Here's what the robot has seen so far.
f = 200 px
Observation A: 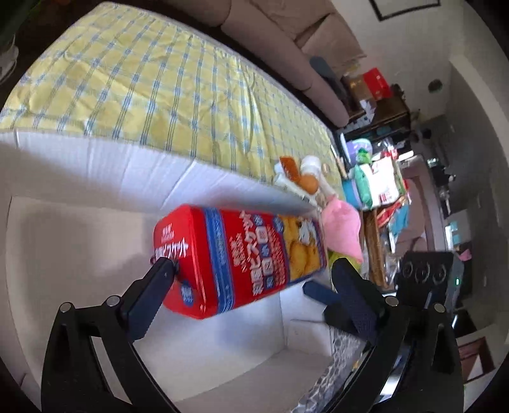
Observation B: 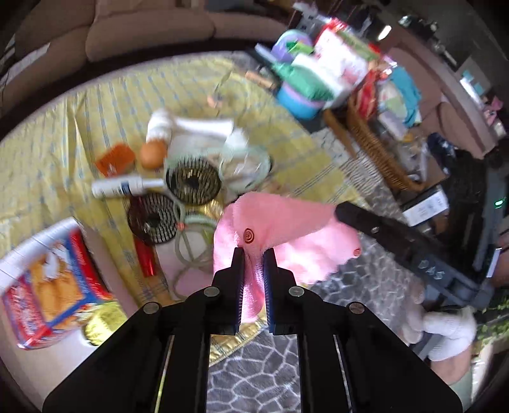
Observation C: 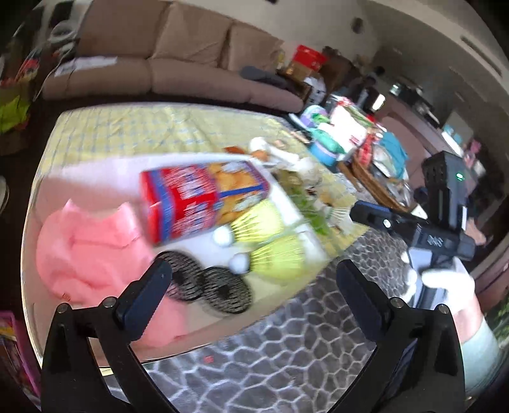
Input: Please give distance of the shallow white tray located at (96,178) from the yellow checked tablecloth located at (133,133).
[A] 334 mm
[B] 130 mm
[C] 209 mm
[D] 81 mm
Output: [C] 209 mm
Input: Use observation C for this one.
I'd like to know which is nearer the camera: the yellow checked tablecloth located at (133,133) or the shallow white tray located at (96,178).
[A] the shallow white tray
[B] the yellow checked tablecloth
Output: [A] the shallow white tray
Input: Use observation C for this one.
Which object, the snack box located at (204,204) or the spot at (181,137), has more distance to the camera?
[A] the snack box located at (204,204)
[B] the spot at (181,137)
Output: [B] the spot at (181,137)
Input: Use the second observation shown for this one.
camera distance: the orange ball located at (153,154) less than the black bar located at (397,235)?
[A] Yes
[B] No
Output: [B] No
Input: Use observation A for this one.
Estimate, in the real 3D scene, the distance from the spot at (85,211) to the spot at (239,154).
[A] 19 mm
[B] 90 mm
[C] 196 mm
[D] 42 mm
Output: [C] 196 mm
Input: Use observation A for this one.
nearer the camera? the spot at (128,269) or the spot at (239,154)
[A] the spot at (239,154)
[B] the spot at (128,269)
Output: [B] the spot at (128,269)
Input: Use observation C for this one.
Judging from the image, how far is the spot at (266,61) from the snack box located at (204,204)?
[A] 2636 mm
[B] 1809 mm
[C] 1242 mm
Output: [B] 1809 mm
